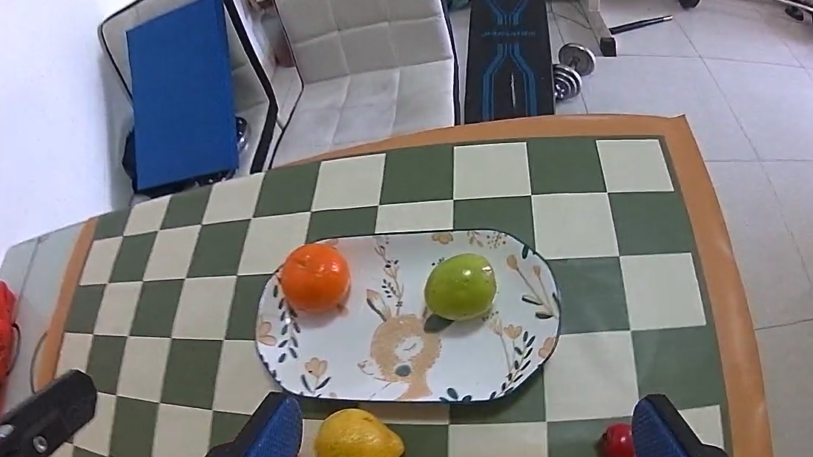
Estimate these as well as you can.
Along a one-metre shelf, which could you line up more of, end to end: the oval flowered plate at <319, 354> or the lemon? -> the lemon
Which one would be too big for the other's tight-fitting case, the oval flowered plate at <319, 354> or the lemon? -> the oval flowered plate
